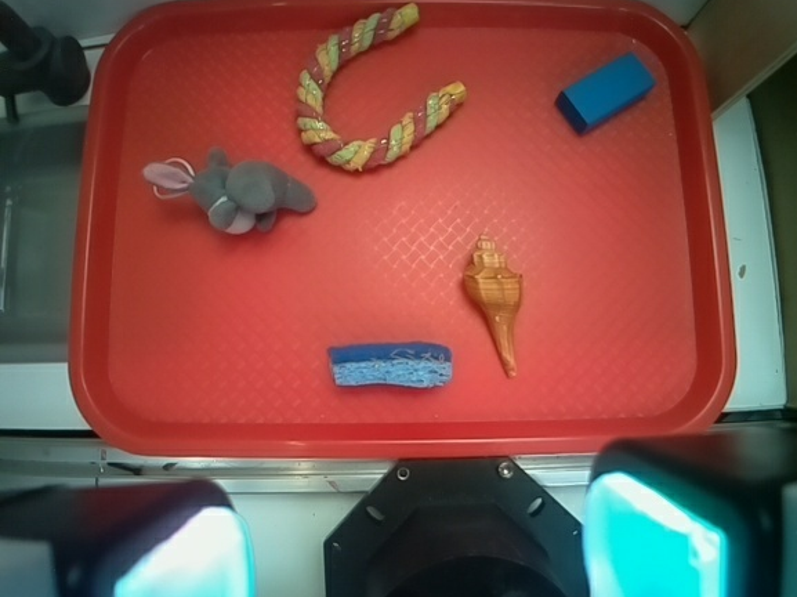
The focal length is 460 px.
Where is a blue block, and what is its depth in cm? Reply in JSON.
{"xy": [607, 90], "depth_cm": 29.8}
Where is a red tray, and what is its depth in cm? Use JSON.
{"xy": [415, 433], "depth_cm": 27.2}
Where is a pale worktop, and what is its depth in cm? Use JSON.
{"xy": [753, 261], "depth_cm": 30.4}
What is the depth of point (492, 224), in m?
0.296
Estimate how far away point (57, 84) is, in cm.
28.9
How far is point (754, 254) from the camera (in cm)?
30.4
